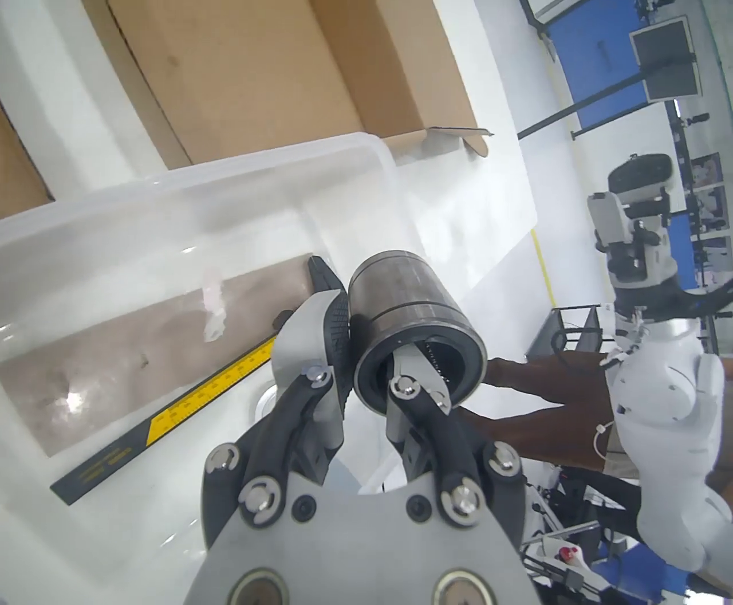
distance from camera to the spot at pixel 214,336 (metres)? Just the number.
0.199
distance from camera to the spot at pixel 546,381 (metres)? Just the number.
1.007
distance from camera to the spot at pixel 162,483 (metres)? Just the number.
0.176
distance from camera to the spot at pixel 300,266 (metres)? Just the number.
0.244
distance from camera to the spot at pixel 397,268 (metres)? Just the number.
0.137
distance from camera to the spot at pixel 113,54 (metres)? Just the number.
0.161
